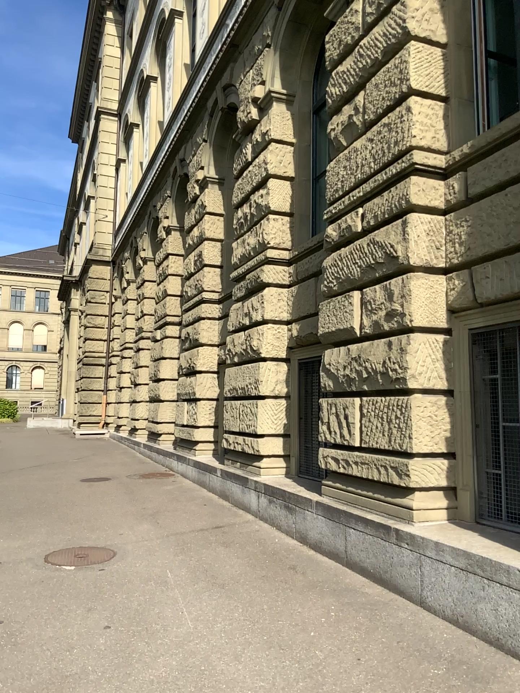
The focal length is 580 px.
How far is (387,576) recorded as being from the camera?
441cm

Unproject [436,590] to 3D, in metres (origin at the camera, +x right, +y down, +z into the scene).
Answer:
(1.21, 1.72, 3.97)

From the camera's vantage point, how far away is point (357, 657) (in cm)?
349

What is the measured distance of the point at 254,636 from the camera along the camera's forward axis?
3.67 metres

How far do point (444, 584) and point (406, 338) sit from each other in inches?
75.3

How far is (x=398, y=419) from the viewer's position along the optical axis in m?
4.81

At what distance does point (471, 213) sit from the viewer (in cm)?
454

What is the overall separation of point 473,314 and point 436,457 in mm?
1189

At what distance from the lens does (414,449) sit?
15.5 ft

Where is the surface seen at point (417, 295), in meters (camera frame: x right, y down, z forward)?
(1.33, -0.37, 4.87)

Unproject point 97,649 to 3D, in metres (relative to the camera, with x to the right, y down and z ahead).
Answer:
(-0.95, 1.84, 3.42)

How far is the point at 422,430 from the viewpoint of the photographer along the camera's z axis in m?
4.73

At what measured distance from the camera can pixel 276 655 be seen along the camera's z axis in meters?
3.43

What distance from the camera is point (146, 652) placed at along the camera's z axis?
11.2ft
